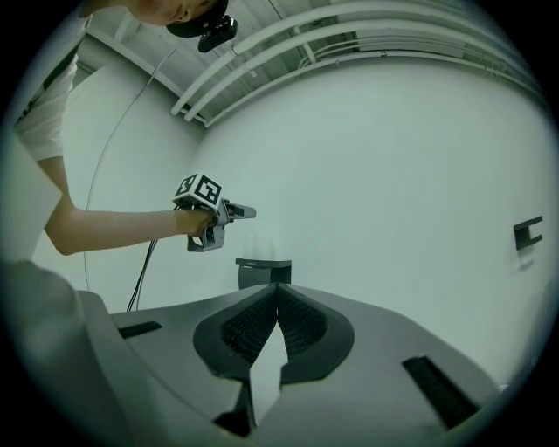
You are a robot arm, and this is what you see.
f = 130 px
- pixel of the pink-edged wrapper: Not visible
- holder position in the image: (261, 271)
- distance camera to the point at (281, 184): 53.9 centimetres
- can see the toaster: No
